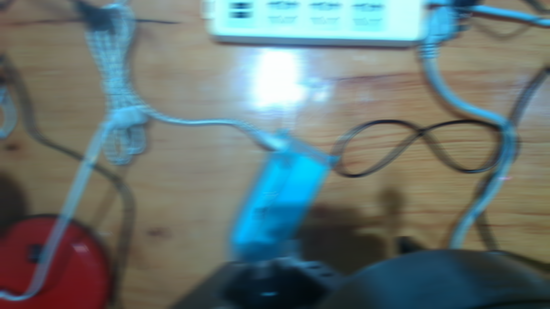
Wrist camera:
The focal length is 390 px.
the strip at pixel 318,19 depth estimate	387 mm.
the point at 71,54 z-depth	419 mm.
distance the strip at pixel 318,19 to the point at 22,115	331 mm.
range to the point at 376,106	423 mm.
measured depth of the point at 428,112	423 mm.
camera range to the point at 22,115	421 mm.
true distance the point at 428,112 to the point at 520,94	101 mm.
